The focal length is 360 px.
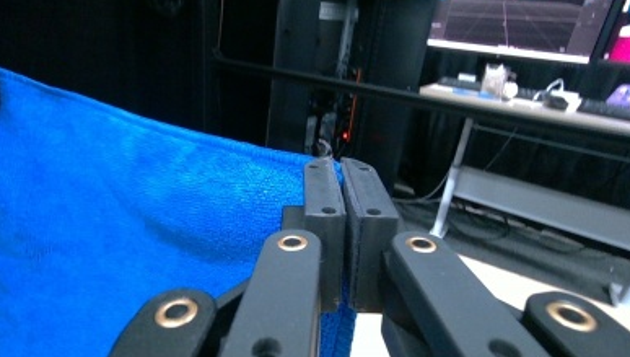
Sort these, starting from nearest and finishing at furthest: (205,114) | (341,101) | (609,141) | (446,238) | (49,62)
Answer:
(609,141) → (49,62) → (205,114) → (446,238) → (341,101)

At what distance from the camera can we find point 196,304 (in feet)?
0.186

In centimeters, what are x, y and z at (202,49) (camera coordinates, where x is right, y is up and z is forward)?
(-45.1, 51.7, 140.3)

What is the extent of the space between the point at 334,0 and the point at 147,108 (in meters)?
1.144

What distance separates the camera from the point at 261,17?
147.3 centimetres

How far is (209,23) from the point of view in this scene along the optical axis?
136.9 centimetres

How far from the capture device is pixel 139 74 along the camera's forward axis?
54.61 inches

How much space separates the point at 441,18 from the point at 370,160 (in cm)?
78.8

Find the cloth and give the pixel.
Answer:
[127,232]

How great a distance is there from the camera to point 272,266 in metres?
0.064

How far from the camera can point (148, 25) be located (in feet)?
4.413

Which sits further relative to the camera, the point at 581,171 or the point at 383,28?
the point at 383,28

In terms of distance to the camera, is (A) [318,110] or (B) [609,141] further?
(A) [318,110]

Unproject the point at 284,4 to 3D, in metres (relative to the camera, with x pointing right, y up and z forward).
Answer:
(-0.127, 0.715, 1.439)

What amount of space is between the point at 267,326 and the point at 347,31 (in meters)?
2.114

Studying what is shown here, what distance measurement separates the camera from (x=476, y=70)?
1778 mm

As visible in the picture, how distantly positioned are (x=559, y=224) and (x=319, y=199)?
5.622 ft

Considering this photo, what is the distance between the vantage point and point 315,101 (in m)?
1.875
